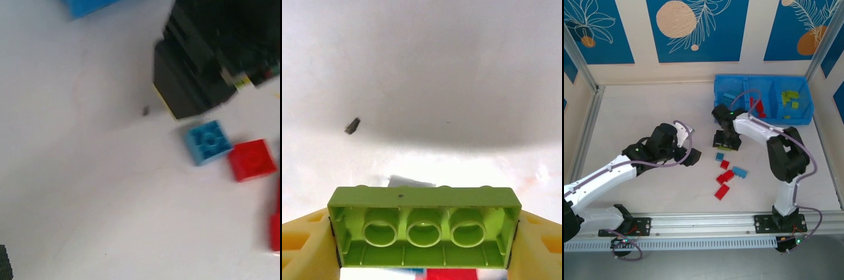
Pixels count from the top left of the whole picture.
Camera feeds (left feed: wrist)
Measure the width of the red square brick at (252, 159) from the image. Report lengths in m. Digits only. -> 0.037
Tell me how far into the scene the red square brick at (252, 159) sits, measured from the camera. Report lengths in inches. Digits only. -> 11.1
